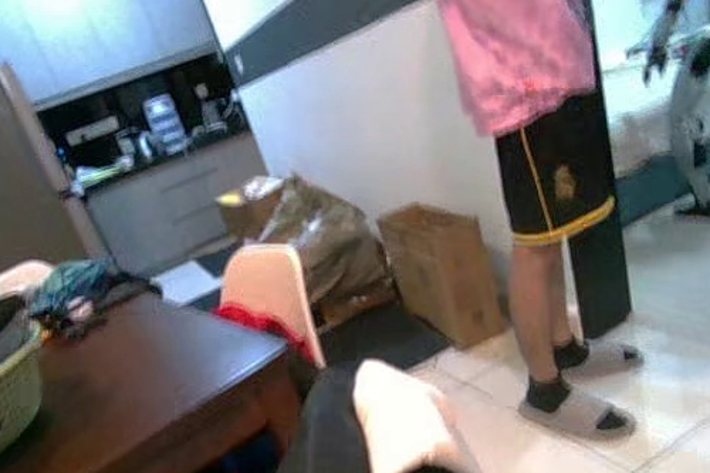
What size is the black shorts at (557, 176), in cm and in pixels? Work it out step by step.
Physical size ≈ 24.6 cm
Edges: (547, 113), (568, 235)
Size in pixels = √((568 - 547)² + (235 - 113)²) = 124 px
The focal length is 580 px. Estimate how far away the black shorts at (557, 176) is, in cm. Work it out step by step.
Distance from the camera = focal length × physical size / size in pixels = 580 × 24.6 / 124 = 115.1 cm
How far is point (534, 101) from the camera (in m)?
1.10
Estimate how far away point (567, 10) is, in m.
1.04
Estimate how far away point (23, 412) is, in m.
0.66
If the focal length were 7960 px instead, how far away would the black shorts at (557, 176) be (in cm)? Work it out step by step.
Distance from the camera = focal length × physical size / size in pixels = 7960 × 24.6 / 124 = 1579.2 cm
